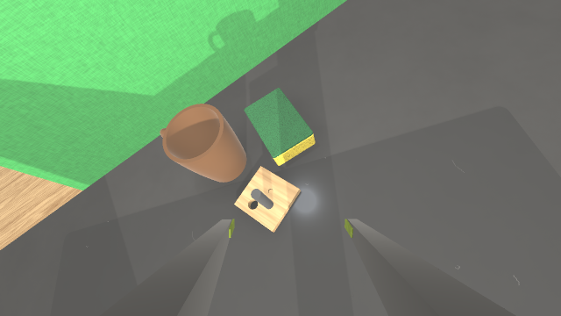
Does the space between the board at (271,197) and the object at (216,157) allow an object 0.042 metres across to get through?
no

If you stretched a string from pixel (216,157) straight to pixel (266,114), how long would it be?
0.110 metres

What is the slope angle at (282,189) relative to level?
0 deg

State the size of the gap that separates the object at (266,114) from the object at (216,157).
0.029 metres

